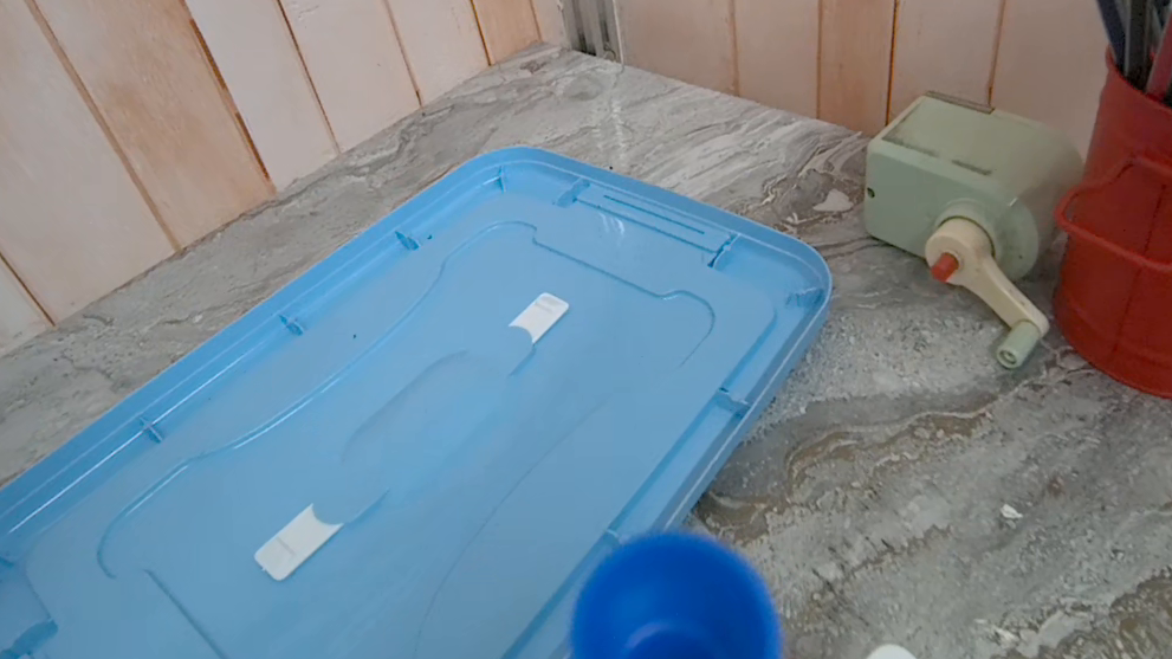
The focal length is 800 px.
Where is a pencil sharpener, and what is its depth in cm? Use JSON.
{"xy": [967, 180], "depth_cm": 35.6}
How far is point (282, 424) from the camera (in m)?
0.36
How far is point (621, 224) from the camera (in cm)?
44.1
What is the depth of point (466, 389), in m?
0.36
